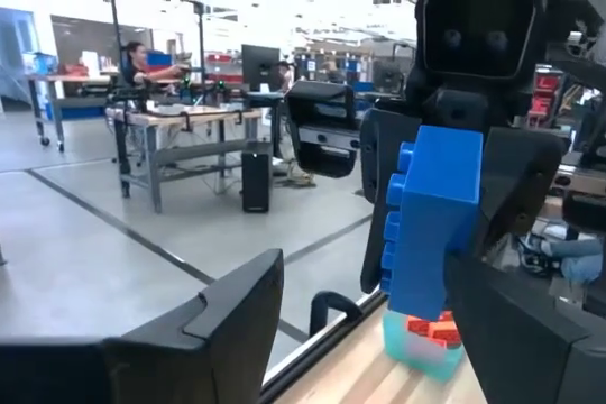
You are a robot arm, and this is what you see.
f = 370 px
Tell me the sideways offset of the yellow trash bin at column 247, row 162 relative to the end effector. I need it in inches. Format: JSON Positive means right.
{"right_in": null}
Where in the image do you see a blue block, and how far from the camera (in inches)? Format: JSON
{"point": [433, 225], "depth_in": 4.0}
